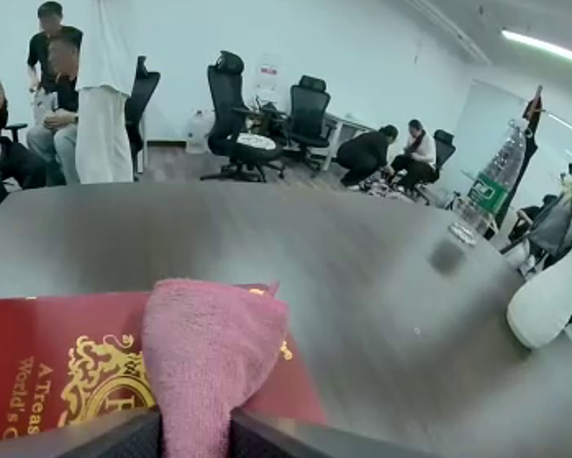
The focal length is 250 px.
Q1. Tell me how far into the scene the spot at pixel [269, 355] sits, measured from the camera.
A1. 4.3 inches

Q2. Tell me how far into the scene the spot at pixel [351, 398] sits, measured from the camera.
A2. 6.8 inches

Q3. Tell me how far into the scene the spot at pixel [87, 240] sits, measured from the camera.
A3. 8.6 inches

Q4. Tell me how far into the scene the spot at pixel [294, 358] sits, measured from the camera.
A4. 5.1 inches

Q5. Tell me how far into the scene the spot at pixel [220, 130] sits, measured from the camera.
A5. 75.7 inches

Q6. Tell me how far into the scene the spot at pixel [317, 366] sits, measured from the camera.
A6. 7.4 inches

